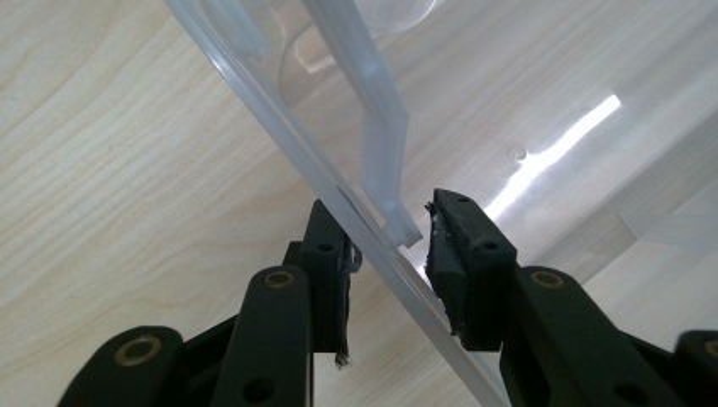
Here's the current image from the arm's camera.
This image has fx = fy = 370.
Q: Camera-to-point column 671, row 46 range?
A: 6.8 in
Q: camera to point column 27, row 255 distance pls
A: 6.7 in
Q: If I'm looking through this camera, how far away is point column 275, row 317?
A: 2.5 in
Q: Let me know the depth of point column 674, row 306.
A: 6.8 in
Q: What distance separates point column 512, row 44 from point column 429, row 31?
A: 1.6 in
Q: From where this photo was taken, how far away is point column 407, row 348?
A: 6.8 in
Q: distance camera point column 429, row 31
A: 6.8 in
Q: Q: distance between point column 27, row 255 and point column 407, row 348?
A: 7.2 in
